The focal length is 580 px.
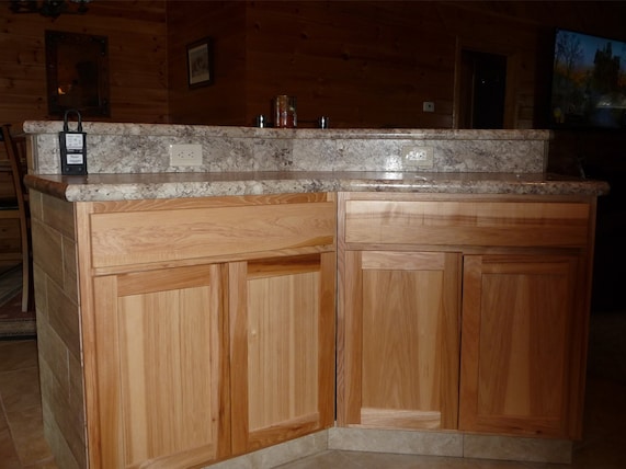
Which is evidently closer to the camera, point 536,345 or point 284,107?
point 536,345

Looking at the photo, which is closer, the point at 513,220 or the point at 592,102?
the point at 513,220

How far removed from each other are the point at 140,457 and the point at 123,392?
196 mm

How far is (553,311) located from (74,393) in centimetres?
142

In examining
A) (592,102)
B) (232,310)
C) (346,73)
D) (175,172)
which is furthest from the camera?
(592,102)

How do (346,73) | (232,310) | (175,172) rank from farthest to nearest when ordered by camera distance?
(346,73) > (175,172) > (232,310)

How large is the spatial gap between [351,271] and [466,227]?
0.38 metres

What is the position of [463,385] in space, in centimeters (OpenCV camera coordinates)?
(48, 48, 185)

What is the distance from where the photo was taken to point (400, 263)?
181 cm

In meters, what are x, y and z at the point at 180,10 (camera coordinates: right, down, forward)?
(-1.25, -2.12, 5.50)

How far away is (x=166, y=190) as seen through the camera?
1467 millimetres

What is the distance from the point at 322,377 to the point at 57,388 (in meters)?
0.81

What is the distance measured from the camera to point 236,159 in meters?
2.10

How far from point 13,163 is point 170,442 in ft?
8.06

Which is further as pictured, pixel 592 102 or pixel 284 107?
pixel 592 102

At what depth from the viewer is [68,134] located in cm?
175

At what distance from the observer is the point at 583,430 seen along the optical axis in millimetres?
2130

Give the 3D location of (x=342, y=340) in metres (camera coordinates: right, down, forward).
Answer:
(0.09, 0.34, 1.86)

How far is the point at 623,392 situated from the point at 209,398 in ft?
5.97

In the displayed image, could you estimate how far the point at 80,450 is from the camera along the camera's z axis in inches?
61.3

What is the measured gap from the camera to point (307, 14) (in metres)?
4.71

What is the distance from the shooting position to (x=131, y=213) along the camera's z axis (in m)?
1.44

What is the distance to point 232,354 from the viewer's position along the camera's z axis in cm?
167
